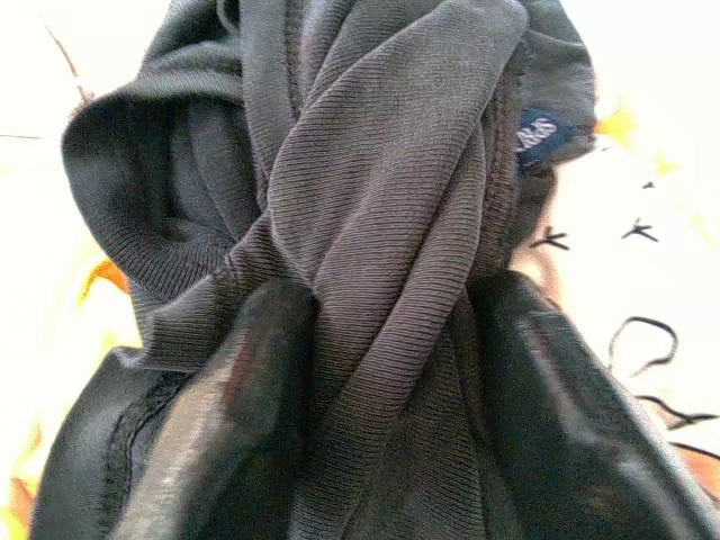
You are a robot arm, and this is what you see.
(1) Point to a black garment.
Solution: (371,225)
